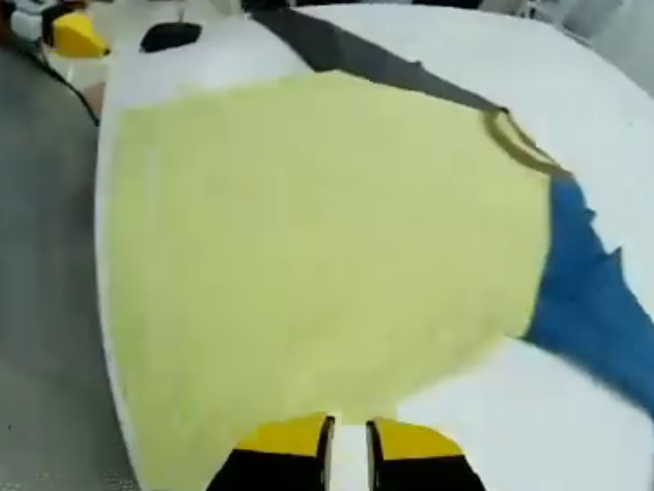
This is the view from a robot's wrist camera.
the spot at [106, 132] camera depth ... 33 centimetres
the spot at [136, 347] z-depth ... 20 centimetres
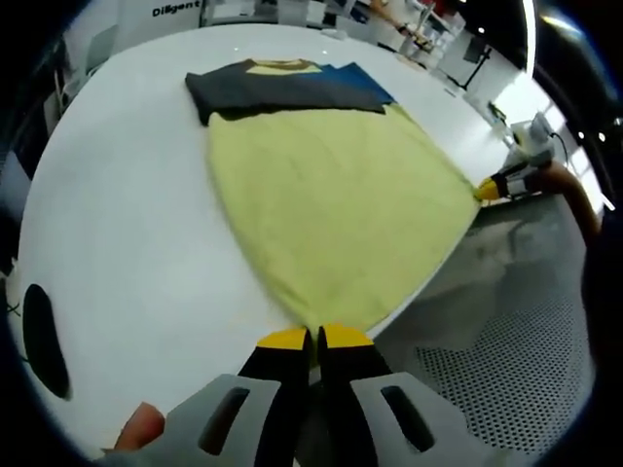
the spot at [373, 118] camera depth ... 27 centimetres
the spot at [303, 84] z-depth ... 26 centimetres
